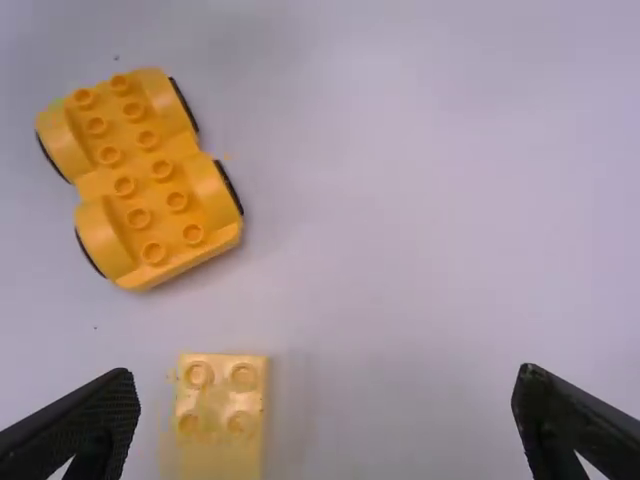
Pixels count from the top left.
[INFO] the yellow block offset from fingertips along pointing direction: 1.0 in
[INFO] end effector line-up move for the yellow block: 1.4 in to the left / 1.5 in down
